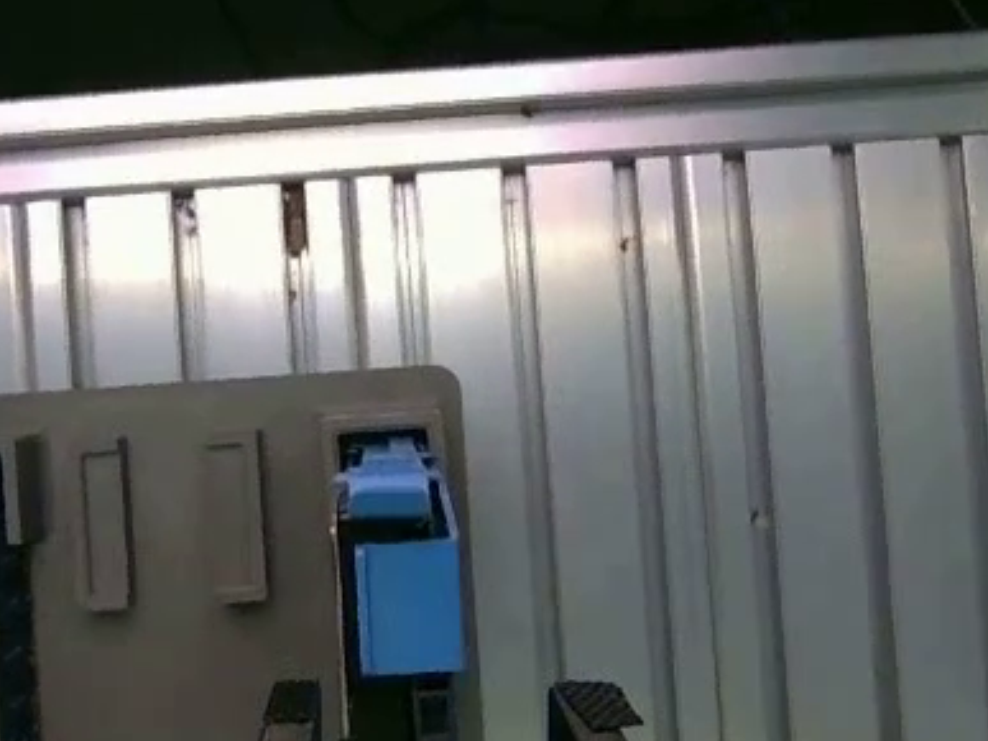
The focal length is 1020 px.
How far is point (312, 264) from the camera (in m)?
0.36
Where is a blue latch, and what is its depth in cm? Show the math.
Position in the image: (391, 486)
Edges: (353, 563), (457, 549)
Apparent size = sqrt((457 - 353)**2 + (563 - 549)**2) = 105 px
Real size ~ 2.1 cm
Distance from the camera = focal length * real size / apparent size = 1020 * 2.1 / 105 = 20.4 cm
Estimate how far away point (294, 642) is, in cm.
34.9
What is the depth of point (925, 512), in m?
0.36
